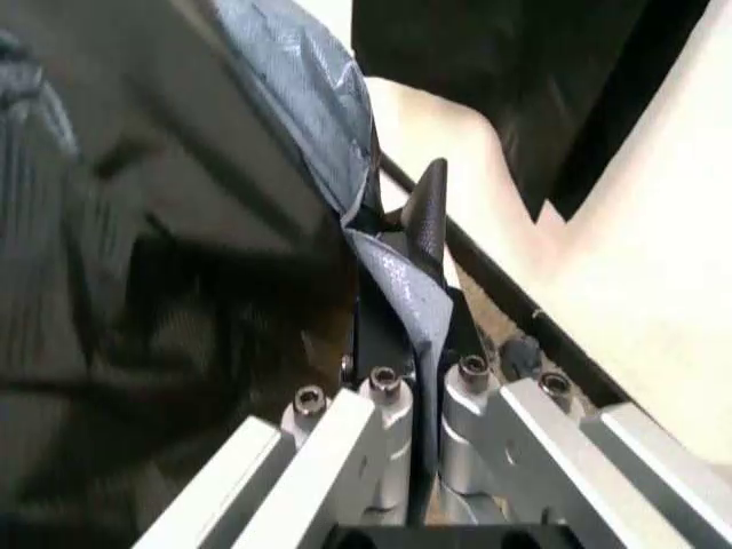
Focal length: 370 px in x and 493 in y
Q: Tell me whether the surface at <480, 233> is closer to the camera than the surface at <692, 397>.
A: No.
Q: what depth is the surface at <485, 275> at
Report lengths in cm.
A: 59.9 centimeters.
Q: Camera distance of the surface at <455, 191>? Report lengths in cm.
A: 56.6 centimeters.
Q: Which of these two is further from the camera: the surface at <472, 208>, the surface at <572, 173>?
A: The surface at <472, 208>.
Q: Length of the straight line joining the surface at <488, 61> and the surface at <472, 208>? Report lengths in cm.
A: 18.3 centimeters.
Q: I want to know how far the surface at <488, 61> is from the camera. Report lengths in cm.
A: 40.9 centimeters.
